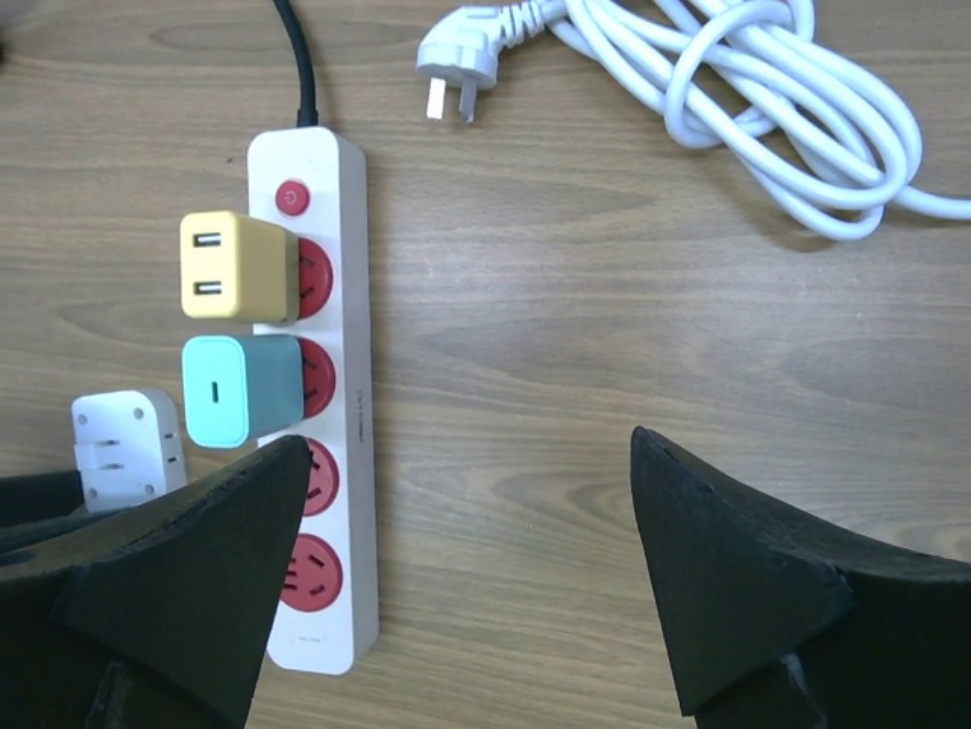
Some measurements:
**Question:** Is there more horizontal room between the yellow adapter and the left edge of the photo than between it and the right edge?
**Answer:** no

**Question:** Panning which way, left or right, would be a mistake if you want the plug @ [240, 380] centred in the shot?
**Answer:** right

